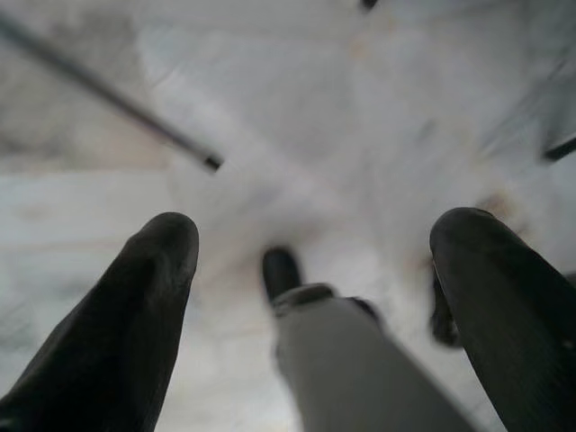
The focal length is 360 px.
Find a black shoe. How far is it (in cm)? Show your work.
Location: (281, 274)
Opposite edges: (262, 278), (297, 268)
Apparent size = √((297 - 262)² + (278 - 268)²) = 36 px
Physical size ≈ 5.7 cm
Distance from the camera = focal length · physical size / apparent size = 360 · 5.7 / 36 = 57.0 cm
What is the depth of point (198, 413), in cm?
59.7
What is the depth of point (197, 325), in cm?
58.1
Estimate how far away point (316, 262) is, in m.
0.599
